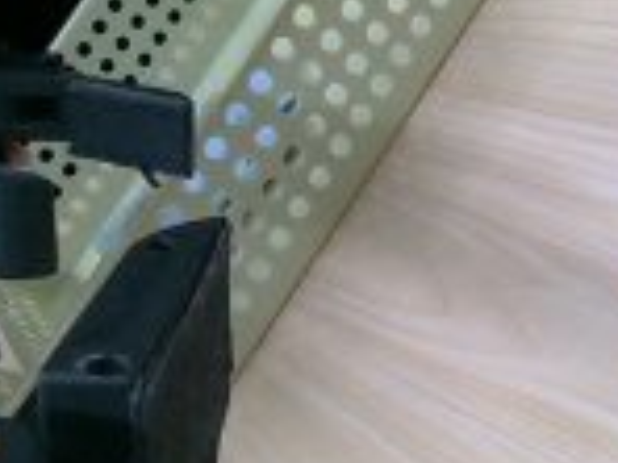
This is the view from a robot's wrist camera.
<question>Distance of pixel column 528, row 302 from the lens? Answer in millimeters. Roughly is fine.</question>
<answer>292</answer>
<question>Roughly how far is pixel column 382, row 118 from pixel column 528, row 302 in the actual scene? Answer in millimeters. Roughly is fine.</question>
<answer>117</answer>
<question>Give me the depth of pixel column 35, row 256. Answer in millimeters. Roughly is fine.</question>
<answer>200</answer>
